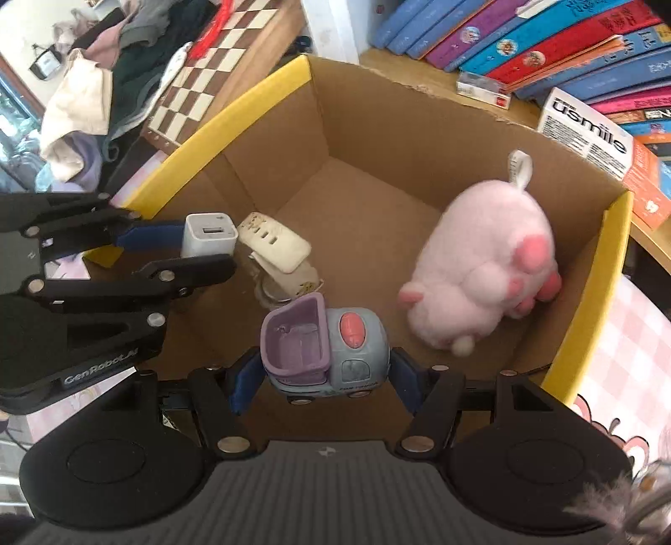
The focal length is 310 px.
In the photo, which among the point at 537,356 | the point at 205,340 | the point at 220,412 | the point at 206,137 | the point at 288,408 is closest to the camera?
the point at 220,412

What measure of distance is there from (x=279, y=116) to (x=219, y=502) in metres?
0.236

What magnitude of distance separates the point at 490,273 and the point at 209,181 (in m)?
0.187

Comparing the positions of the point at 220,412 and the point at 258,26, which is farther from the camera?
the point at 258,26

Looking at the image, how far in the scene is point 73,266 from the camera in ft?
1.098

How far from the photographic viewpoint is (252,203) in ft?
0.823

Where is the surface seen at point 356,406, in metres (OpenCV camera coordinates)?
(0.022, 0.088, 0.202)

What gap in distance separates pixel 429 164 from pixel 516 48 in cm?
16.7

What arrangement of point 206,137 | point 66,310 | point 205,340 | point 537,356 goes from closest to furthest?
point 66,310
point 537,356
point 206,137
point 205,340

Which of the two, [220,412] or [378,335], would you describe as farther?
[378,335]

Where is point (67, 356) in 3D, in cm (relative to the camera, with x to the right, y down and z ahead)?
(-8.6, 2.6, 7.7)

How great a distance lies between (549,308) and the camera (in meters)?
0.154

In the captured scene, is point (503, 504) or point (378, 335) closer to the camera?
point (503, 504)

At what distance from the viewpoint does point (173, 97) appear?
31.5 cm

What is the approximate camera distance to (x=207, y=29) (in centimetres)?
30.1

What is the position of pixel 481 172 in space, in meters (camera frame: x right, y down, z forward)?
(0.099, -0.067, 0.172)

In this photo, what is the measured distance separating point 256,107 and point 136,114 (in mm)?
289

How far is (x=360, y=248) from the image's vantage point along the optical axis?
0.824 ft

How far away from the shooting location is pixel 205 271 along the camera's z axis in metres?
0.153

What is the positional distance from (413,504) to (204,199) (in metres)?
0.217

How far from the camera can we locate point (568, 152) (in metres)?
0.116

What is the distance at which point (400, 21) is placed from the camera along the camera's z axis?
25.1 centimetres

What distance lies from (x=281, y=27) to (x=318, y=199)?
211 mm
